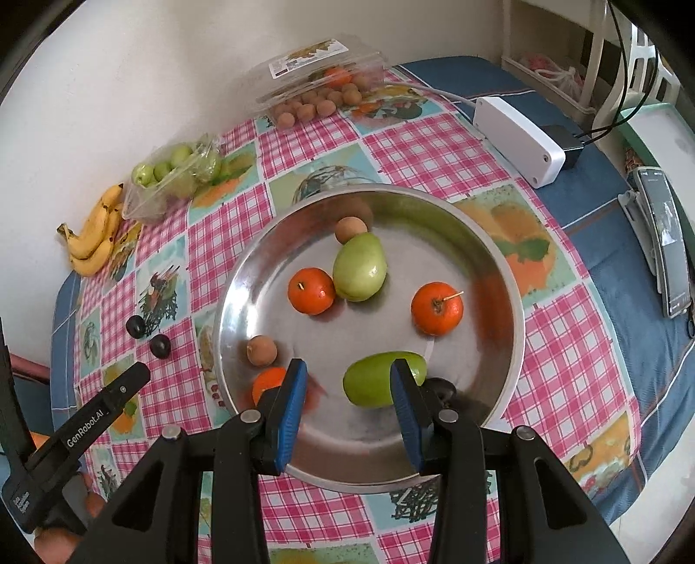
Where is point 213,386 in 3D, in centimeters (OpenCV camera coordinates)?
(-12.9, 8.6, 22.6)

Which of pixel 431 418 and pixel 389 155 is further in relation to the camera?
pixel 389 155

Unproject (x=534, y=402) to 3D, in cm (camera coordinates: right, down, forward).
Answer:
(14.3, 7.9, 15.4)

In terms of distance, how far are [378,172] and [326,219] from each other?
0.083 meters

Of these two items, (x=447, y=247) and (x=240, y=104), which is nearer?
(x=447, y=247)

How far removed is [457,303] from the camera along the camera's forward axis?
0.553 ft

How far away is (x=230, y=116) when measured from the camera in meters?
0.350

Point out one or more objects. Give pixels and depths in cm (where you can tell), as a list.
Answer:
- steel plate (434, 243): 20.7 cm
- white box (517, 139): 19.3 cm
- phone (664, 243)
- dark fruit (442, 388): 16.2 cm

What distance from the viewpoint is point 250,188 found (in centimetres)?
29.0

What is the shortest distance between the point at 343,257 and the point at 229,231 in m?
0.162

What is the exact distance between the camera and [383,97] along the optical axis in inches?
11.85

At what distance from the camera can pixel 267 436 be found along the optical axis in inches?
2.82

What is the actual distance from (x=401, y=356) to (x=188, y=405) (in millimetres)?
222

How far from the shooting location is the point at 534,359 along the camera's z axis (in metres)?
0.164

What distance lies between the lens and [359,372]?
6.65 inches

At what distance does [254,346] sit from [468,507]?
191 millimetres

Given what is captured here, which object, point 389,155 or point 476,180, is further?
point 389,155

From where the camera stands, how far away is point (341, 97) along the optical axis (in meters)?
0.295
